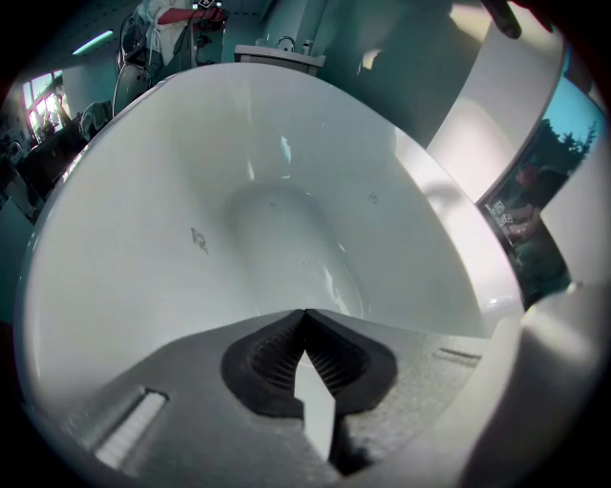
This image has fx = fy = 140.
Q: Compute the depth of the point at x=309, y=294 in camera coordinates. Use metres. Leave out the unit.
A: 0.447
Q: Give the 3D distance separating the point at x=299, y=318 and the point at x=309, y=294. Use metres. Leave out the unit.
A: 0.374
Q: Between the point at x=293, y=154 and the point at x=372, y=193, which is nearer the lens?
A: point at x=372, y=193
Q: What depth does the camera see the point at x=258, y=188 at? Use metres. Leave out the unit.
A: 0.633
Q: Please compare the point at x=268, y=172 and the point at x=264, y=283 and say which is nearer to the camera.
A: point at x=264, y=283
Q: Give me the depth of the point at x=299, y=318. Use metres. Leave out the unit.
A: 0.093
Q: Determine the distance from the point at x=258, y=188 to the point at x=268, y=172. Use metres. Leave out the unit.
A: 0.092
